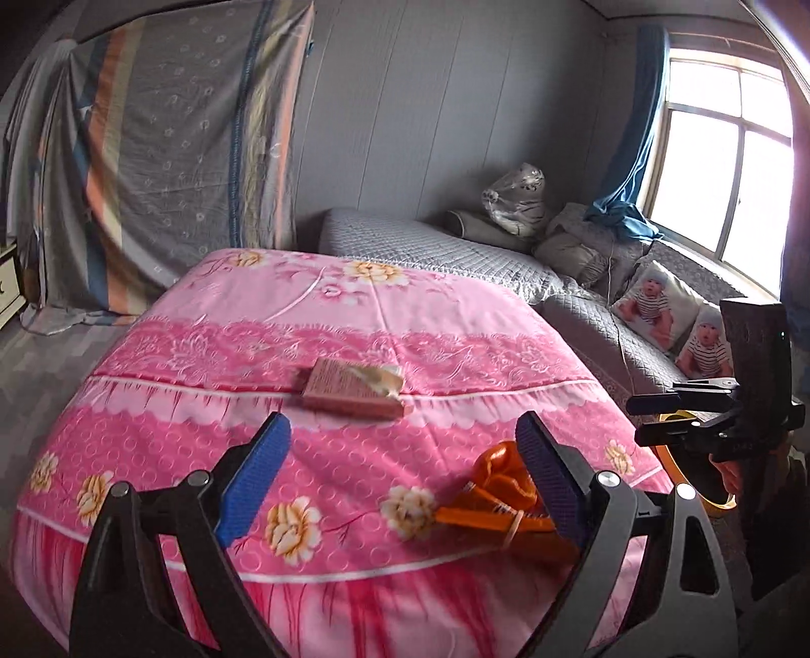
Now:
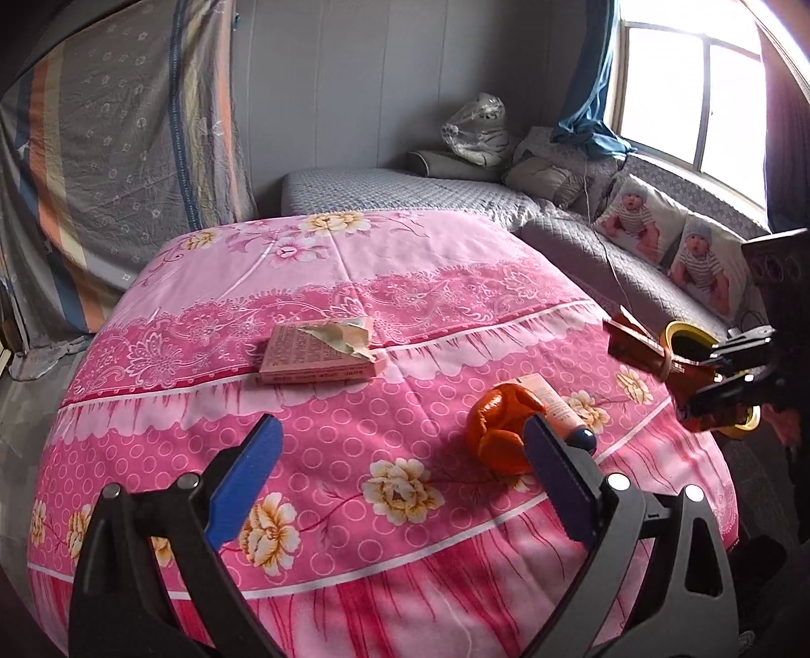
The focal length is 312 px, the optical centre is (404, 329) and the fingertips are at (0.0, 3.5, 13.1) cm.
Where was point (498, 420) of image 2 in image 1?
[502, 468]
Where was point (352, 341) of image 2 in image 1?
[388, 385]
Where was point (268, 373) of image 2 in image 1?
[310, 397]
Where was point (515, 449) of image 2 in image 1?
[512, 491]
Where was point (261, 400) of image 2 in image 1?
[300, 418]
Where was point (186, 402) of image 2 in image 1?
[227, 405]
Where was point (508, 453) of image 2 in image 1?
[506, 494]
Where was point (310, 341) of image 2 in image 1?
[351, 378]
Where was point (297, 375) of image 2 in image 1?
[336, 404]
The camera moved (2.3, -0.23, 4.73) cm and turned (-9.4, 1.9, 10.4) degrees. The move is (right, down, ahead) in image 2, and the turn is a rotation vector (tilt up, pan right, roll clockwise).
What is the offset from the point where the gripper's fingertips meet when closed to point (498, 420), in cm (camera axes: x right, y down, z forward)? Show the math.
Match in image 1: (502, 468)
Lens distortion: too large to triangulate
Estimated depth: about 20.1 cm
Right of the camera: about 6.5 cm
Down from the camera: about 6.3 cm
From the fingertips = (right, down, depth) - fingertips = (6.5, 6.3, 20.1) - (0.0, 3.5, 13.1) = (6.5, 2.8, 7.0) cm
Between the fingers? no
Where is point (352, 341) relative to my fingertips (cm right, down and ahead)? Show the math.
Match in image 1: (388, 385)
Lens distortion: small
Without the rotation = (388, 385) rotated by (9.4, -1.9, -10.4) degrees = (384, 336)
Parallax in x = 384 - 352 = 32 px
Pixels from centre = 384 - 404 = -20 px
Depth = (focal length * move right - pixels from centre * move ahead) / parallax = (312 * 2.3 - (-20) * 4.73) / 32 = (717.6 - (-94.6)) / 32 = 812.2 / 32 = 25.4 cm
Right of the camera = (x - centre x) * depth / focal length = (352 - 404) * 25.4 / 312 = -4.2 cm
Down from the camera = (y - centre y) * depth / focal length = (341 - 329) * 25.4 / 312 = 1.0 cm
From the fingertips = (right, down, depth) - fingertips = (-4.2, 1.0, 25.4) - (0.0, 3.5, 13.1) = (-4.2, -2.5, 12.3) cm
Between the fingers? no
